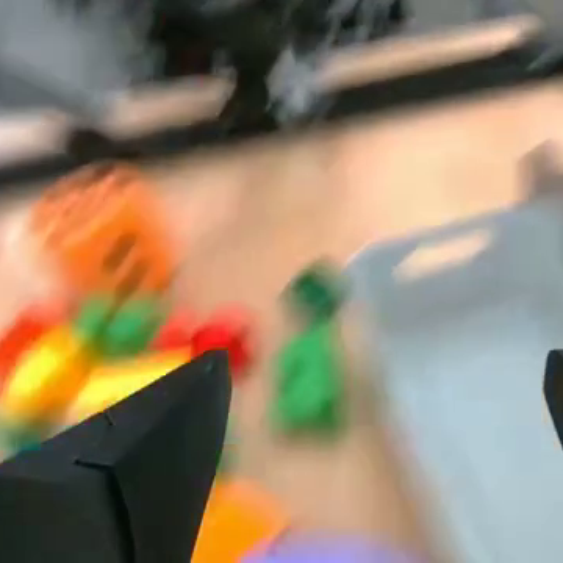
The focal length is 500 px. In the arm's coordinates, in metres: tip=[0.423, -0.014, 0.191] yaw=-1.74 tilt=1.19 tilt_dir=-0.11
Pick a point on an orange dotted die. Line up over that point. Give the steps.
Orange dotted die: at (96, 225)
Where the gripper would land: below the picture
Offset right in the picture: about -0.198 m
Offset up in the picture: about 0.216 m
Picture right, in the arm's axes = (cos(yaw), sin(yaw)) = (cos(-1.74), sin(-1.74)) = (-0.168, -0.986)
Picture up, in the arm's axes = (-sin(yaw), cos(yaw)) = (0.986, -0.168)
Move = offset right * picture right + offset up * picture up = -0.198 * (-0.168, -0.986) + 0.216 * (0.986, -0.168) = (0.246, 0.159) m
New position = tip + move = (0.423, -0.014) + (0.246, 0.159) = (0.669, 0.145) m
Distance to move = sqrt(0.246^2 + 0.159^2) = 0.293 m
Lined up before the move (within 0.02 m)? 0.293 >= 0.02, so no
